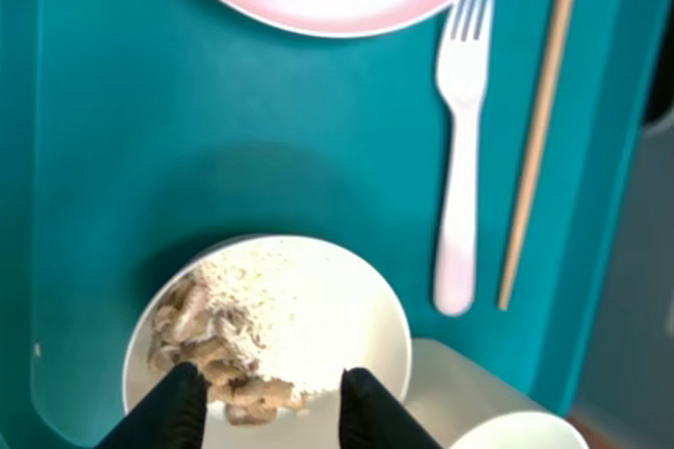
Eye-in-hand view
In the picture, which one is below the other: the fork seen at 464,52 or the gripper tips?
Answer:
the gripper tips
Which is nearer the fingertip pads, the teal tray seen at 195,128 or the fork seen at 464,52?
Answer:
teal tray
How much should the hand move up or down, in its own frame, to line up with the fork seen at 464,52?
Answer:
up: 1.4 inches
